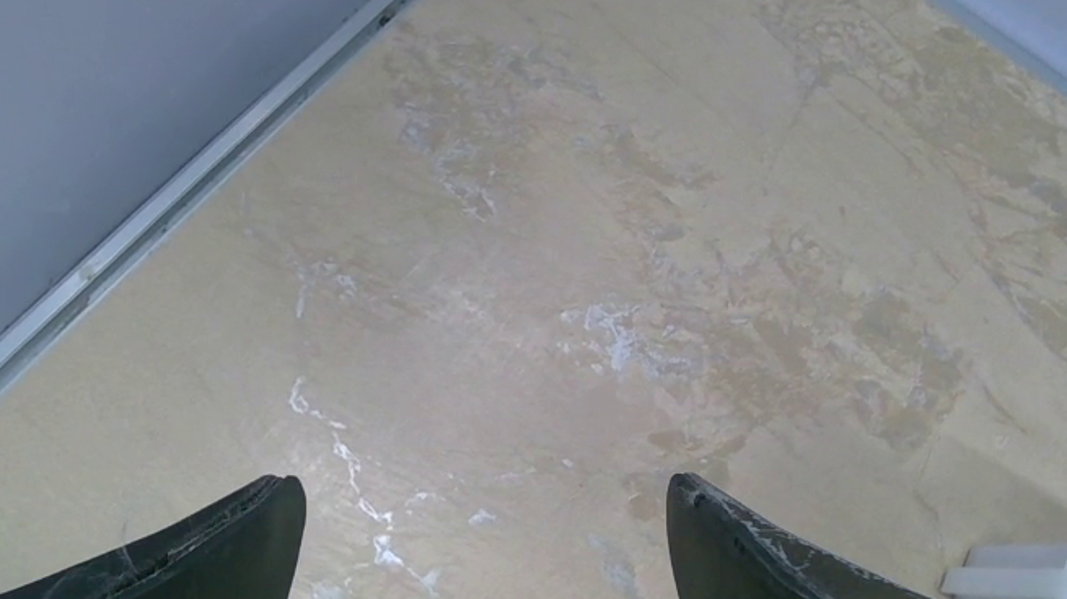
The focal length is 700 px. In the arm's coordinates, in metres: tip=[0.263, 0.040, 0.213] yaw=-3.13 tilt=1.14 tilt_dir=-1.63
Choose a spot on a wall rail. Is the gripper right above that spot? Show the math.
Wall rail: pixel (129, 244)
Going straight down, the gripper lands at: (443, 550)
Gap right in the image ≈ -0.171 m
Gap up in the image ≈ 0.156 m
Image right, in the arm's axes = (cos(yaw), sin(yaw)) = (cos(-3.13), sin(-3.13)) = (-1.000, -0.012)
Image up, in the arm's axes = (-sin(yaw), cos(yaw)) = (0.012, -1.000)
Move = gap right × image right + gap up × image up = -0.171 × (-1.000, -0.012) + 0.156 × (0.012, -1.000) = (0.173, -0.154) m
New position = tip + move = (0.263, 0.040) + (0.173, -0.154) = (0.436, -0.114) m
Length of the move = √(0.173² + (-0.154)²) = 0.232 m
Lined up (within 0.02 m)? 0.232 ≥ 0.02, so no
